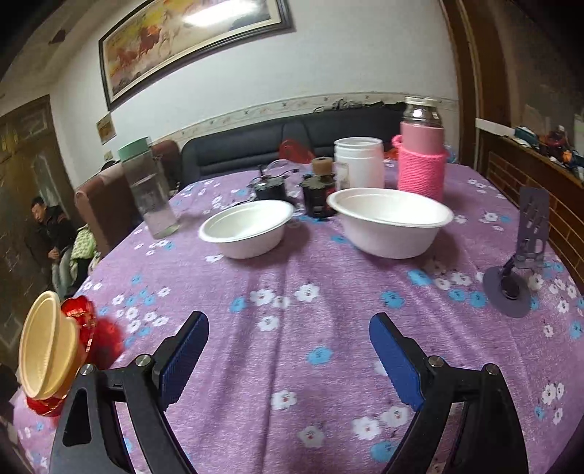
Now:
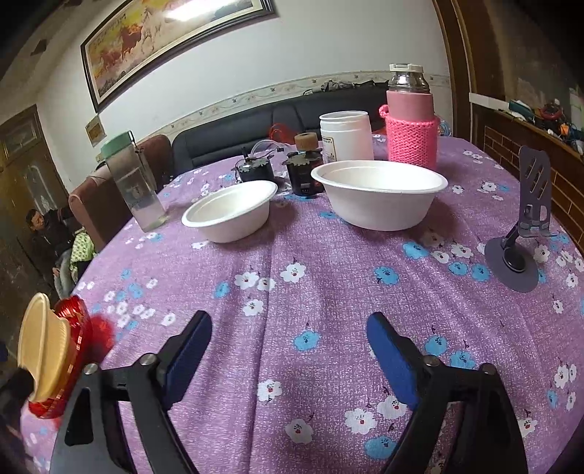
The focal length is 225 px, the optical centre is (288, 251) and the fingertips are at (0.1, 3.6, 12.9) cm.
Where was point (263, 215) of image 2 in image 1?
[278, 236]
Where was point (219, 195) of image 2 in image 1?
[234, 211]
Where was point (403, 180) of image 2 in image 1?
[412, 213]
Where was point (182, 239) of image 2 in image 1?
[195, 251]
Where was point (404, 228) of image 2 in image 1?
[410, 256]
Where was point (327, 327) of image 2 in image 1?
[338, 344]
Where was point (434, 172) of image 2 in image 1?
[440, 204]
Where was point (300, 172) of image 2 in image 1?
[315, 195]
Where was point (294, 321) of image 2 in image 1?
[307, 337]
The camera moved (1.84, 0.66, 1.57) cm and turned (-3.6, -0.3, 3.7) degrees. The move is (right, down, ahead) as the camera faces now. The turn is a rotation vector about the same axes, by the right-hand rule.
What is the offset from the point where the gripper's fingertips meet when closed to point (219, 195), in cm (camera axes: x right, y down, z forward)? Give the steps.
Same point in image 1: (234, 211)
Lens distortion: too large to triangulate
Estimated depth: about 33.0 cm
Right of the camera: about -10.8 cm
Down from the camera: about -8.7 cm
From the fingertips = (right, down, depth) - fingertips = (-10.8, -8.7, 33.0) - (0.1, 3.6, 12.9) = (-10.9, -12.3, 20.1) cm
Between the fingers? no
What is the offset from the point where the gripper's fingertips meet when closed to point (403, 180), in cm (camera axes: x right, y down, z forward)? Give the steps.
Same point in image 1: (412, 213)
Lens distortion: noticeable, but triangulation still works here
Corrected for the turn = (412, 213) rotated by (3.6, 0.3, -3.7) degrees = (412, 190)
Shift in y = 190 - 180 = 10 px
Pixels from centre = 190 - 251 = -61 px
Depth = (focal length * move down - pixels from centre * move ahead) / shift = (225 * 0.66 - (-61) * 1.57) / 10 = (148.5 - (-95.77)) / 10 = 244.27 / 10 = 24.4 cm
Right of the camera: about 14.3 cm
Down from the camera: about -8.9 cm
From the fingertips = (right, down, depth) - fingertips = (14.3, -8.9, 24.4) - (0.1, 3.6, 12.9) = (14.2, -12.5, 11.5) cm
Between the fingers? no
